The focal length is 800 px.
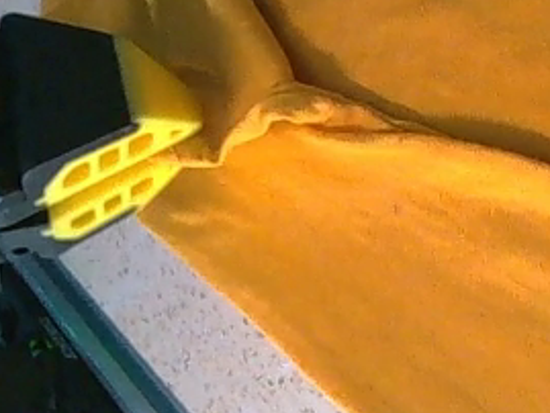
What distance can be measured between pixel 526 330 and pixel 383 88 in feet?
0.266

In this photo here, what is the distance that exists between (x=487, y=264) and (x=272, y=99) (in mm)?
90

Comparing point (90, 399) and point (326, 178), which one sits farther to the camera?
point (90, 399)

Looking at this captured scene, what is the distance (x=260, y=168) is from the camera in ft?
0.932

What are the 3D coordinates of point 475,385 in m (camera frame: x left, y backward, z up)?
(-0.056, -0.220, -0.050)

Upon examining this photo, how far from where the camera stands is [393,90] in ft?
0.760

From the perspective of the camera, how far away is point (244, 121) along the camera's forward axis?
0.264 metres

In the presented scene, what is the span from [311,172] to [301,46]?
0.042 metres

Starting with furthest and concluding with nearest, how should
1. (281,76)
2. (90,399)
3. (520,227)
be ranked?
(90,399) → (281,76) → (520,227)

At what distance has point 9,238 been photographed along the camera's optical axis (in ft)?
0.855

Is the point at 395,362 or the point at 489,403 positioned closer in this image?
the point at 489,403

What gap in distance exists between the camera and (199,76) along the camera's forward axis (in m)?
0.290

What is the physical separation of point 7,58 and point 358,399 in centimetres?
15.2

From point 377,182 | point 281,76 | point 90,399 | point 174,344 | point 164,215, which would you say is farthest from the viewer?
point 90,399

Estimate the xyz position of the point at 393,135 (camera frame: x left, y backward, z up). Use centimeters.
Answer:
(-3.4, -22.8, 2.0)

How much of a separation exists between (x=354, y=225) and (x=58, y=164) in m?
0.090

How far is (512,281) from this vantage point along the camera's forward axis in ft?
0.672

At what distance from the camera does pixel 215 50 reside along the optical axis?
281 millimetres

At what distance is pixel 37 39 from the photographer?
25.1 centimetres

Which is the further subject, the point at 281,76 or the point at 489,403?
the point at 281,76

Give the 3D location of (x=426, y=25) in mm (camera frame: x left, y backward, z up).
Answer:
(-42, -219, 50)

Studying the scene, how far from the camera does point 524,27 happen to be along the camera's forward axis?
19.3 cm

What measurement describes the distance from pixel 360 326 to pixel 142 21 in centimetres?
16.2
